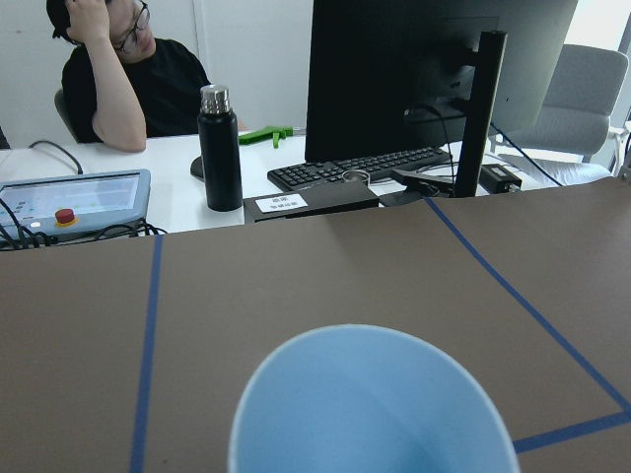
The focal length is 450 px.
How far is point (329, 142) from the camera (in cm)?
73.8
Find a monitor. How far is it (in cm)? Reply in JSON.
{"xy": [388, 58], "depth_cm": 69.1}
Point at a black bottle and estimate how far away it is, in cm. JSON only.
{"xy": [218, 118], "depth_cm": 79.3}
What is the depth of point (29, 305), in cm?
48.8
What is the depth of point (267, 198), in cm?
78.1
